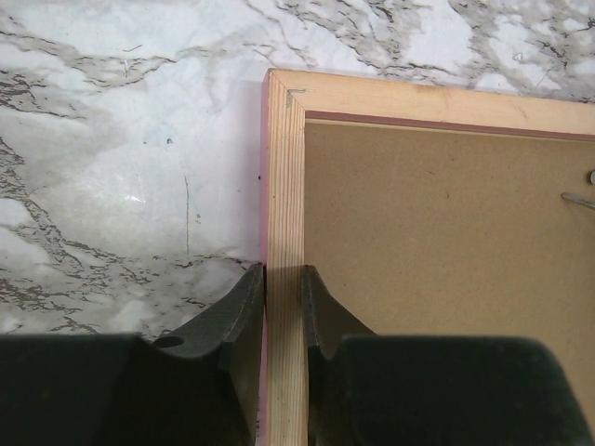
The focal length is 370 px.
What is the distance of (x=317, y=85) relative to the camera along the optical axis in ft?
0.464

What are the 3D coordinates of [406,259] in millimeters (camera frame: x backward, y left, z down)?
(-168, -49, 15)

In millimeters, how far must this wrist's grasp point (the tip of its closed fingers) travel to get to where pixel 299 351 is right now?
32

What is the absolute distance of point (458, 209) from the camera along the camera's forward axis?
0.568 feet

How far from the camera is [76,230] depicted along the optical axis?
14.2cm

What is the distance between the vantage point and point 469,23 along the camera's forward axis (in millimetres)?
179

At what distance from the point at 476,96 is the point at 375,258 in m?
0.085

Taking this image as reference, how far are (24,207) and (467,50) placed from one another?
209mm

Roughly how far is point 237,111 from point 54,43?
0.235 ft

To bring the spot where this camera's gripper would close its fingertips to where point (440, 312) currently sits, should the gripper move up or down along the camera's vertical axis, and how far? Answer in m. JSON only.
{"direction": "down", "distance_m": 0.022}

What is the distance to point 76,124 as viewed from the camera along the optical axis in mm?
140

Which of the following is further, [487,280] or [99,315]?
[487,280]

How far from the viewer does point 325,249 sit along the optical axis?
15.8cm

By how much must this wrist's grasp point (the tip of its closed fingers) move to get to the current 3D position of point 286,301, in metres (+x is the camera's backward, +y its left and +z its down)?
(0.005, -0.001, 0.010)

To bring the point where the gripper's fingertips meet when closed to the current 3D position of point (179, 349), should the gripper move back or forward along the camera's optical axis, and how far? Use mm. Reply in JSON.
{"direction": "back", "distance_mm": 82}

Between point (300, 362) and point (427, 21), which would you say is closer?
point (300, 362)

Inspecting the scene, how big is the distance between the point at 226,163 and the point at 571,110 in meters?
0.166

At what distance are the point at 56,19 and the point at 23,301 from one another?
0.354 ft

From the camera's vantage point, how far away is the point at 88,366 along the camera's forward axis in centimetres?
3.2

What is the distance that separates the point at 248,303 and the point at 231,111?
0.088m

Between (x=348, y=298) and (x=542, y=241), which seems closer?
(x=348, y=298)

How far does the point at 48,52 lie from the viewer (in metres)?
0.136

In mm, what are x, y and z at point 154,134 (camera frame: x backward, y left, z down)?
(-147, 59, -38)

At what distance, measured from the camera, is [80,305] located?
5.69 inches

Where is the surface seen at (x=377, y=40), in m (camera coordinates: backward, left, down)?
(-0.168, -0.036, -0.087)
